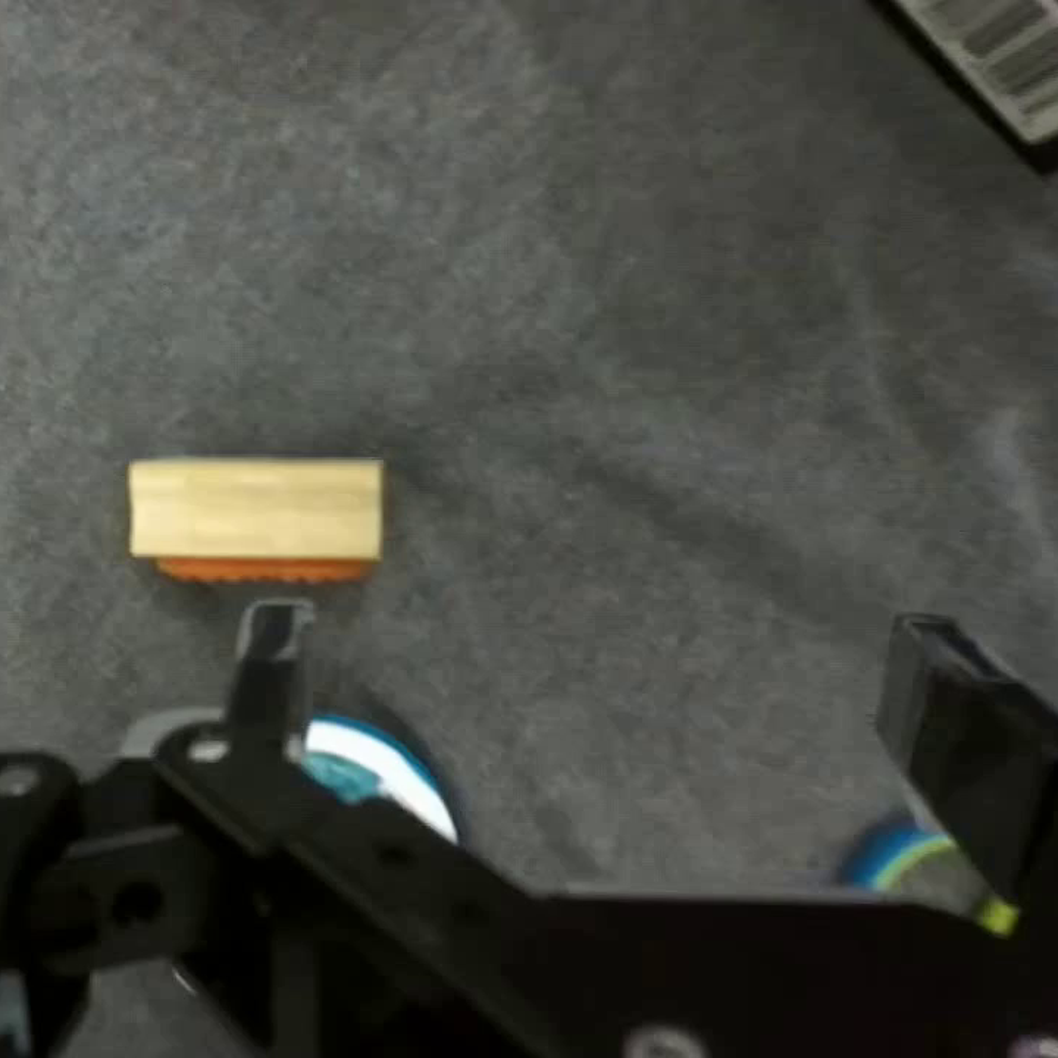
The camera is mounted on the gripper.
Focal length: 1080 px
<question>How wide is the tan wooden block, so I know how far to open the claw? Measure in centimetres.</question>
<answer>2.2 centimetres</answer>
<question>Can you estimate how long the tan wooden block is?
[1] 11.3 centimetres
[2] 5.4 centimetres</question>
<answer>2</answer>
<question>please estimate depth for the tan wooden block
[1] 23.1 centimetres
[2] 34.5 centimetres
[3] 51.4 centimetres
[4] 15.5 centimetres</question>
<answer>1</answer>
